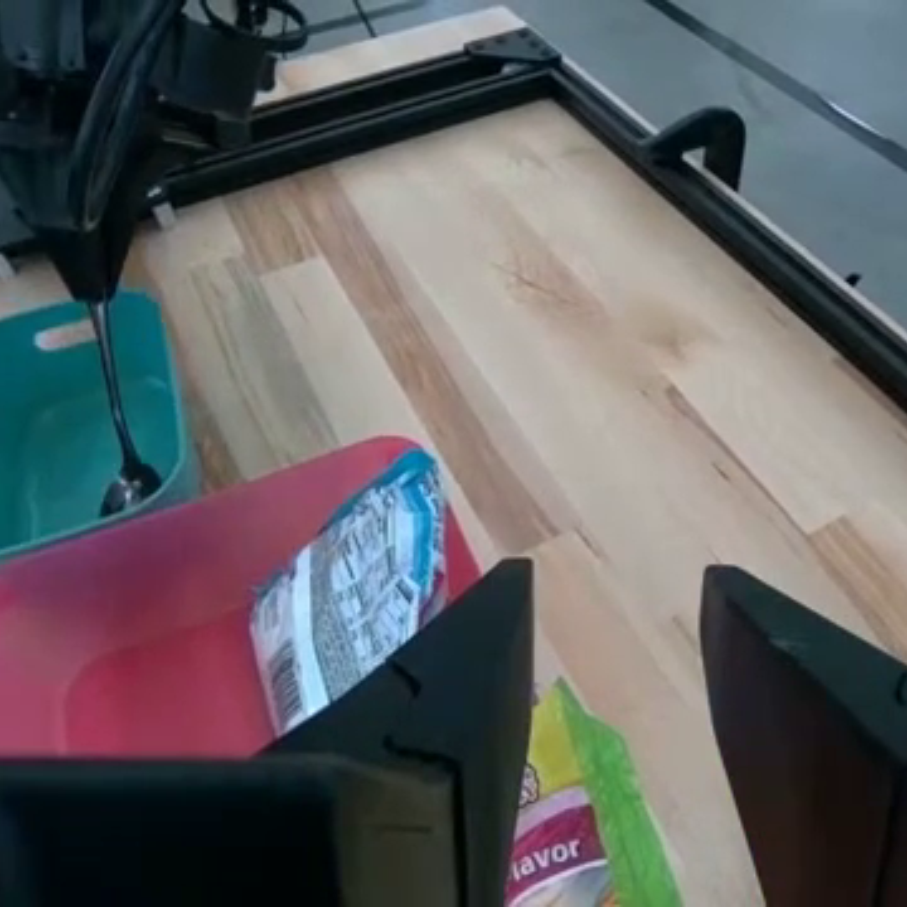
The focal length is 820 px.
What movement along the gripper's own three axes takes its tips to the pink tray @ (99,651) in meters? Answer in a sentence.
Head 0.203 meters left, 0.147 meters down and 0.205 meters forward.
